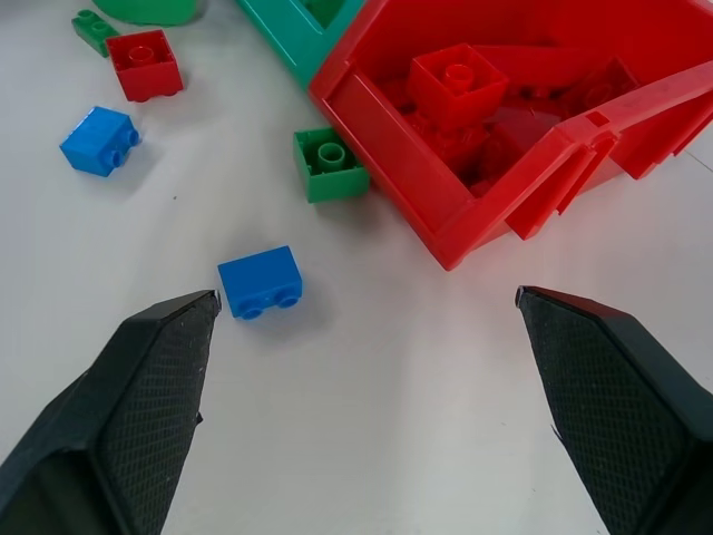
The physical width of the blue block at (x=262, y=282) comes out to 1.2 inches.
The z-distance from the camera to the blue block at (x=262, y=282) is 6.9 inches.
